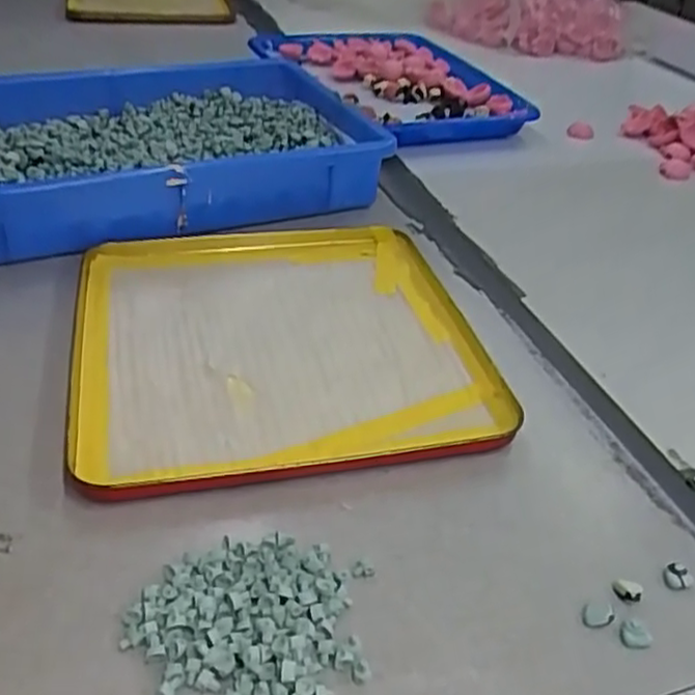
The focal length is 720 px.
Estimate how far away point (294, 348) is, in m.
0.443
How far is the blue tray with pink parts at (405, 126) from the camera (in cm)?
84.1
